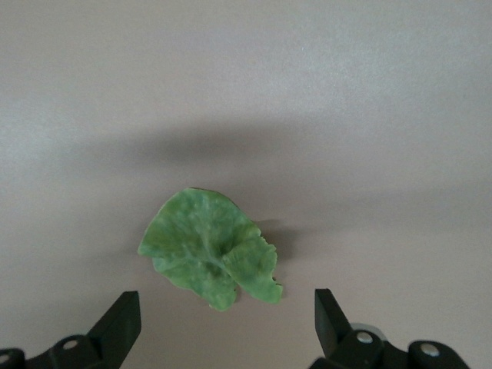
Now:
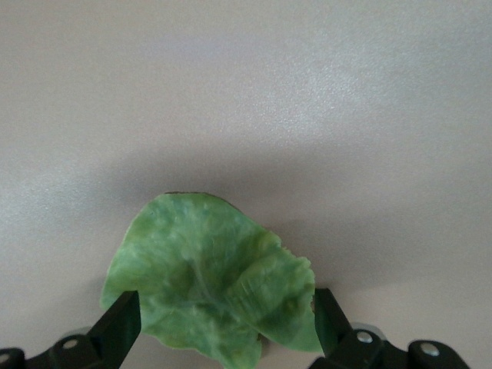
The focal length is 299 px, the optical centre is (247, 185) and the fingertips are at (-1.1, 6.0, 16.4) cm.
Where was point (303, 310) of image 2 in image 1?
[266, 276]
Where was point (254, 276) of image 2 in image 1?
[240, 251]
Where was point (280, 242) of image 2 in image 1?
[260, 233]
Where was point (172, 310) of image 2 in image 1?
[184, 262]
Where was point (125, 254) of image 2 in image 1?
[158, 223]
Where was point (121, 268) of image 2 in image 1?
[154, 231]
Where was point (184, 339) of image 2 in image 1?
[186, 282]
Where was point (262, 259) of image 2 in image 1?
[247, 241]
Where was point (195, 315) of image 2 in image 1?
[198, 268]
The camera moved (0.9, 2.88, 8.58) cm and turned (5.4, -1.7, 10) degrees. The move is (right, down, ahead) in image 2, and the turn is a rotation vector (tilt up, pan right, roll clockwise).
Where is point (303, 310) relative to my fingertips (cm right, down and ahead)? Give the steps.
In image 1: (266, 276)
Lens distortion: small
With the camera's turn undone = (266, 276) rotated by (-5.4, 1.7, -10) degrees = (294, 302)
Shift in x = 294 - 303 = -9 px, too small to triangulate
Estimated depth ≈ 15.4 cm
Right of the camera = (x - centre x) × depth / focal length = (303 - 247) × 15.4 / 299 = 2.9 cm
Down from the camera = (y - centre y) × depth / focal length = (310 - 185) × 15.4 / 299 = 6.4 cm
From the fingertips = (right, down, depth) - fingertips = (2.9, 6.4, 15.4) - (-1.1, 6.0, 16.4) = (4.0, 0.4, -1.0) cm
If I closed now, would that point be between the fingertips? maybe
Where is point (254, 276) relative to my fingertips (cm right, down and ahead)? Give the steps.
In image 1: (240, 251)
Lens distortion: small
With the camera's turn undone = (240, 251) rotated by (-5.4, 1.7, -10) degrees = (263, 281)
Shift in x = 263 - 254 = 9 px, too small to triangulate
Estimated depth ≈ 15.1 cm
Right of the camera = (x - centre x) × depth / focal length = (254 - 247) × 15.1 / 299 = 0.4 cm
Down from the camera = (y - centre y) × depth / focal length = (276 - 185) × 15.1 / 299 = 4.6 cm
From the fingertips = (right, down, depth) - fingertips = (0.4, 4.6, 15.1) - (-1.1, 6.0, 16.4) = (1.5, -1.4, -1.3) cm
If I closed now, would that point be between the fingertips? maybe
